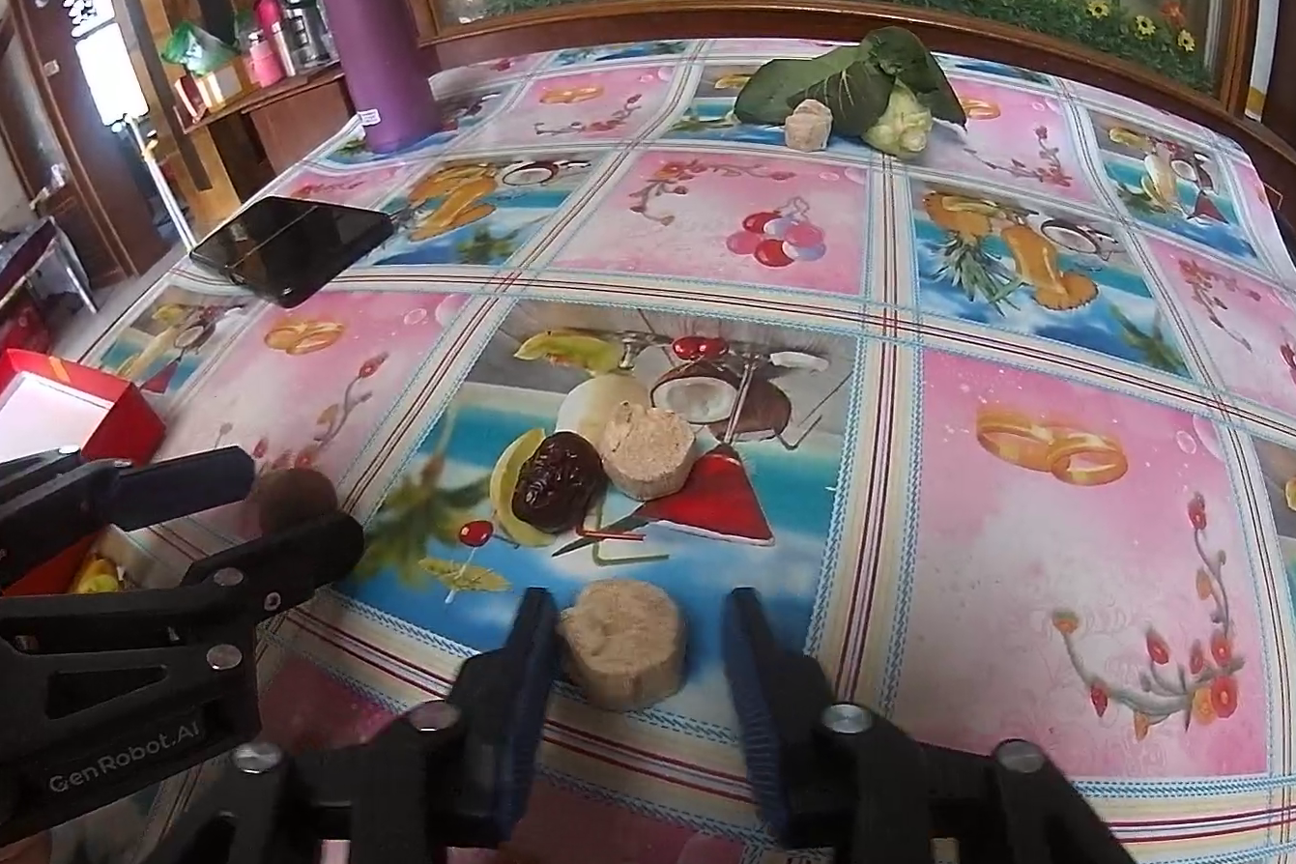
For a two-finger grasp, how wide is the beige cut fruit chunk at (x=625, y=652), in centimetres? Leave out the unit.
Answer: 2.4
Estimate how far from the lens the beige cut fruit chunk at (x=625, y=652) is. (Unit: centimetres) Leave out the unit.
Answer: 11.4
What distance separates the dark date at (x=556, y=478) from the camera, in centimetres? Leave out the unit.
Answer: 14.4
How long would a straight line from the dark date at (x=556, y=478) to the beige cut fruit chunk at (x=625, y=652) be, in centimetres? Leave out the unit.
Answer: 4.8
